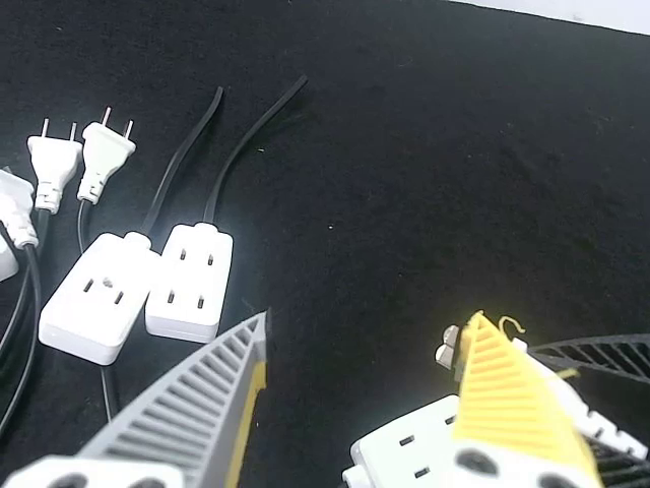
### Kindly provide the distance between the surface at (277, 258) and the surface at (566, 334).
about 0.161 m

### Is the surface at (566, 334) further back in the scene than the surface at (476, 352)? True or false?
true

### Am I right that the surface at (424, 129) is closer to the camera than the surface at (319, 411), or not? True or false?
false

